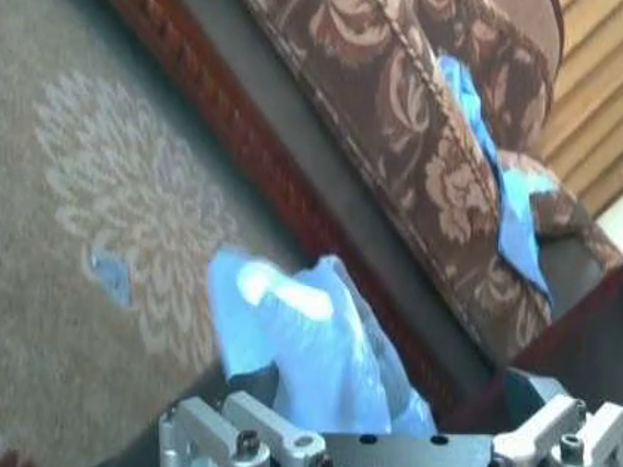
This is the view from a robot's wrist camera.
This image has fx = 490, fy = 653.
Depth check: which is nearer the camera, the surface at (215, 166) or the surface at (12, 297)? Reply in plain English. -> The surface at (12, 297) is nearer the lens.
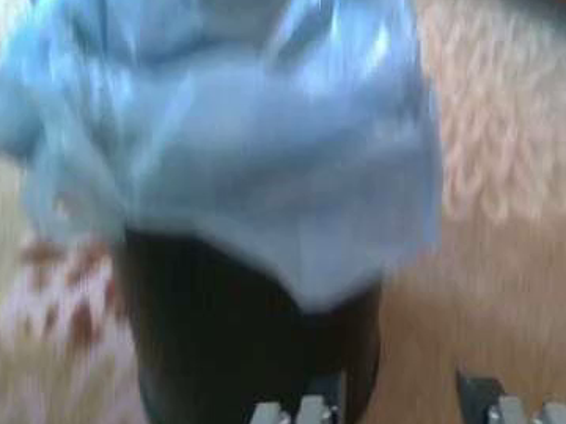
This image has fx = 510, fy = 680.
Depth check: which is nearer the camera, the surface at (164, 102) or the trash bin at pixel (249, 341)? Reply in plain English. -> The surface at (164, 102) is nearer the lens.
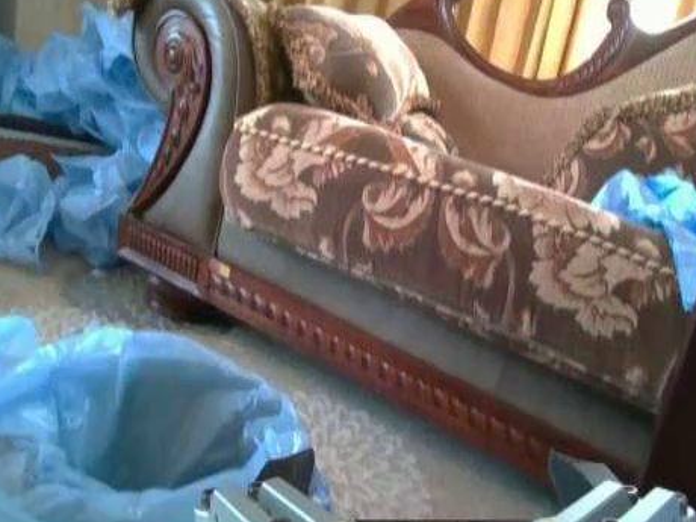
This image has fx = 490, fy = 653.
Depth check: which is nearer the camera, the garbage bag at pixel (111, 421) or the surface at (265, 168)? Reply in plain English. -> The garbage bag at pixel (111, 421) is nearer the lens.
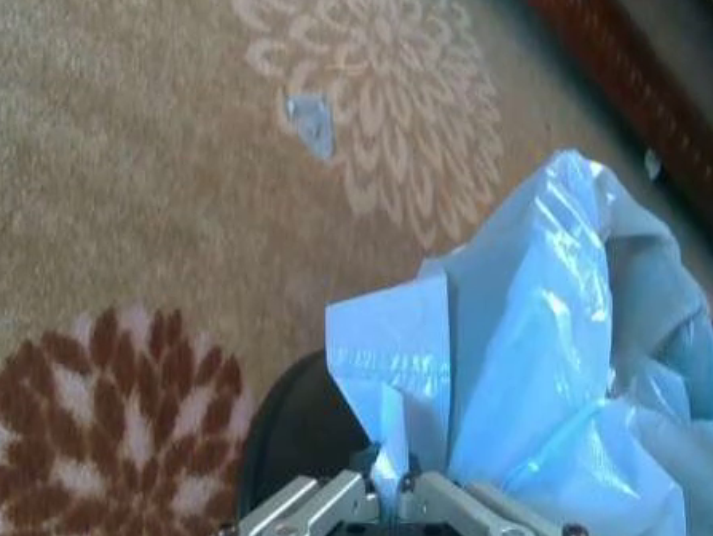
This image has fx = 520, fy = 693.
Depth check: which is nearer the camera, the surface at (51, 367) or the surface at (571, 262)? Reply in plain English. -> The surface at (571, 262) is nearer the lens.
